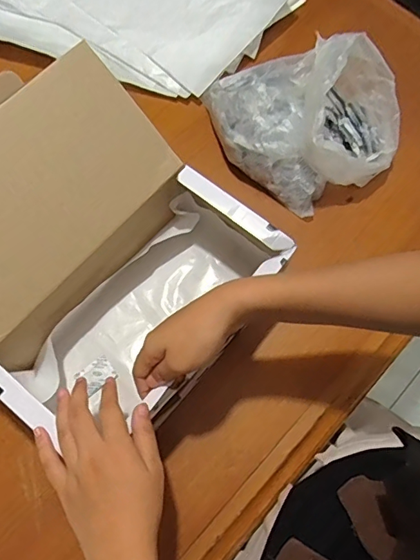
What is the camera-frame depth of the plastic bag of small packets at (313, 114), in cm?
56.1
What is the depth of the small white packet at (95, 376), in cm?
50.4
